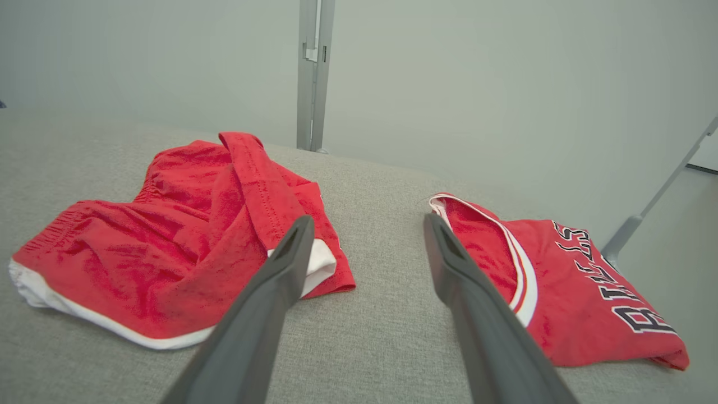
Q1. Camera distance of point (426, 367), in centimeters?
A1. 19.3 centimeters

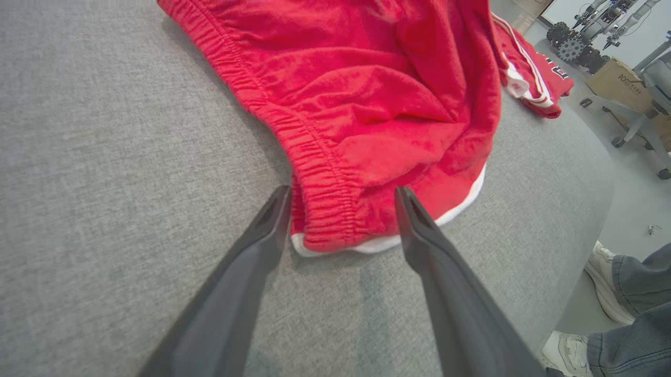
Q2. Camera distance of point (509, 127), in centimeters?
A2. 25.1 centimeters

